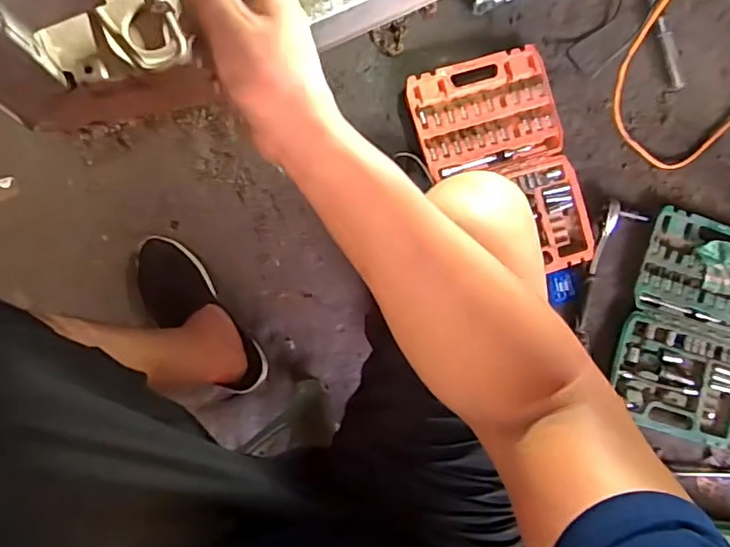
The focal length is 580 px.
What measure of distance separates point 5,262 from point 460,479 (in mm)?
827

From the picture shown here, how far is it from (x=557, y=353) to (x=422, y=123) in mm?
669

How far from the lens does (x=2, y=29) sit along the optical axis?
388 millimetres

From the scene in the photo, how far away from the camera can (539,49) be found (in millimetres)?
996

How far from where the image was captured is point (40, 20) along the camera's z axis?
0.428 meters

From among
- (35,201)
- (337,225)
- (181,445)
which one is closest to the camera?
(337,225)

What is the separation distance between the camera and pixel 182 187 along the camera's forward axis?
3.187ft

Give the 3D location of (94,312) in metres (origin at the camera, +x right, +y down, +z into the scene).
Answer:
(-0.434, 0.062, 0.962)

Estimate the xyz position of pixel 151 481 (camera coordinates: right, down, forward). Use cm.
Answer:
(-16.9, 16.5, 47.5)

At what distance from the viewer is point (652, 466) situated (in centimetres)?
35.8

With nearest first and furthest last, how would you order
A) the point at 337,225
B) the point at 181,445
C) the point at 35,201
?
the point at 337,225 → the point at 181,445 → the point at 35,201

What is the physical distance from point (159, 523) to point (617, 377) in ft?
2.671

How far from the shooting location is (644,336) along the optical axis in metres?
1.018

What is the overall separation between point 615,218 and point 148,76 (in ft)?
2.658

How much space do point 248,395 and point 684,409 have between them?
762mm

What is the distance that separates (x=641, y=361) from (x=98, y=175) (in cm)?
97.8

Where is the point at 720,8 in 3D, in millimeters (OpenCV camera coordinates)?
(614, -459, 970)

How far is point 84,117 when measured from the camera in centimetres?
50.2

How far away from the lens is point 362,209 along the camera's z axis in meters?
0.377

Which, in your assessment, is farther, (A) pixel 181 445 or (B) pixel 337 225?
(A) pixel 181 445

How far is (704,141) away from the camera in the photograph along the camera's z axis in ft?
3.384

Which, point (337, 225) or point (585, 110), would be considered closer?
point (337, 225)
